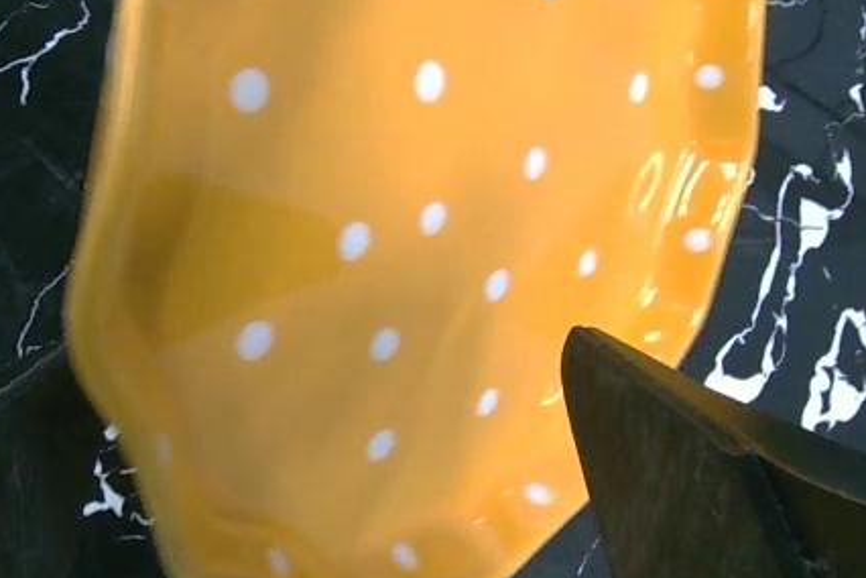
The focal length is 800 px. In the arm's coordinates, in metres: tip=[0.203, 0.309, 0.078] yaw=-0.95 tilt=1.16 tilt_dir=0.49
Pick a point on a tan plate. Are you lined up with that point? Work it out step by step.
Tan plate: pixel (427, 114)
Where the gripper would land if lowered vertically: (327, 354)
Gap right in the image ≈ 0.017 m
Gap up in the image ≈ 0.044 m
Image right, in the arm's axes = (cos(yaw), sin(yaw)) = (cos(-0.95), sin(-0.95)) = (0.582, -0.813)
Image up, in the arm's axes = (-sin(yaw), cos(yaw)) = (0.813, 0.582)
Move = gap right × image right + gap up × image up = 0.017 × (0.582, -0.813) + 0.044 × (0.813, 0.582) = (0.046, 0.012) m
Goal = tip + move = (0.203, 0.309) + (0.046, 0.012) = (0.249, 0.321) m
Length of the move = √(0.046² + 0.012²) = 0.048 m
Lined up (within 0.02 m)? 0.048 ≥ 0.02, so no
